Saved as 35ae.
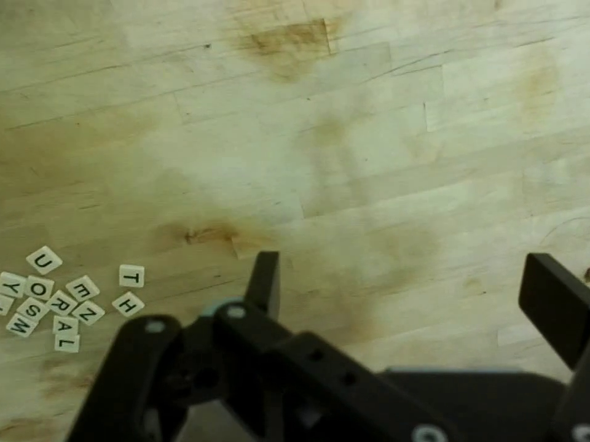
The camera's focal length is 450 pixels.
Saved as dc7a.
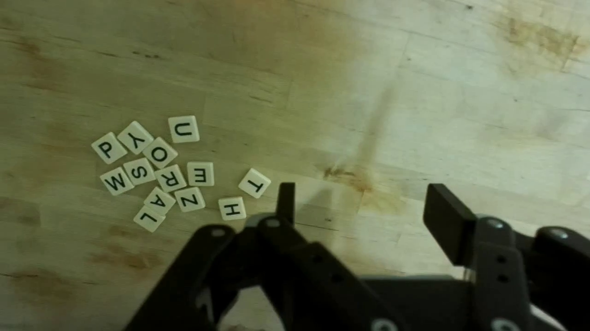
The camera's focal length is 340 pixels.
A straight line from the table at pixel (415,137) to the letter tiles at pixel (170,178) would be 0.184 m long.
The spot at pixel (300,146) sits 0.250 m from the camera.
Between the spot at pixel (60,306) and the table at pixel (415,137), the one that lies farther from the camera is the spot at pixel (60,306).
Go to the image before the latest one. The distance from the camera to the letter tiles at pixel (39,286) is 0.364 m.
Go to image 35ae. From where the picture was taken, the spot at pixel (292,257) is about 0.373 m away.
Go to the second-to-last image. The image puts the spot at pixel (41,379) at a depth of 0.410 m.
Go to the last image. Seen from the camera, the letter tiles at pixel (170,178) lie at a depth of 0.253 m.
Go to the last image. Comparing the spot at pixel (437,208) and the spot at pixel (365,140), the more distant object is the spot at pixel (365,140).
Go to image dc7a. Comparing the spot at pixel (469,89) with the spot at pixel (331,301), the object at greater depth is the spot at pixel (469,89).
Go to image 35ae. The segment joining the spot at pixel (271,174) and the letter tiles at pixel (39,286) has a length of 0.204 m.
